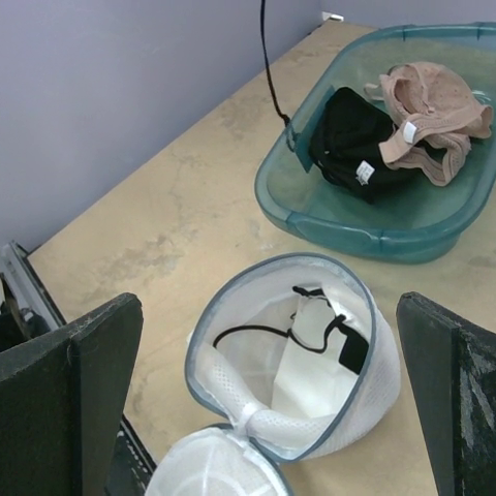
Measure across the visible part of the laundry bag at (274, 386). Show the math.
Physical size ≈ 16.1 cm
Edges: (185, 361), (382, 416)
Size in the image = √((382 − 185)² + (416 − 361)²) = 205 px
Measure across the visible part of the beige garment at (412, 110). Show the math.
Physical size ≈ 14.3 cm
Edges: (380, 78), (464, 162)
Size in the image = √((464 − 380)² + (162 − 78)²) = 119 px
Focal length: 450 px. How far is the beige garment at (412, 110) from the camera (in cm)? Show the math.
Depth = focal length × physical size ÷ size in the image = 450 × 14.3 ÷ 119 = 54.1 cm
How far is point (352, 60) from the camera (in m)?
0.628
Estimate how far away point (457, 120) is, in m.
0.519
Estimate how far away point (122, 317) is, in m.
0.129
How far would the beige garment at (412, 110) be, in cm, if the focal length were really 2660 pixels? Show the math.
Depth = focal length × physical size ÷ size in the image = 2660 × 14.3 ÷ 119 = 319.6 cm
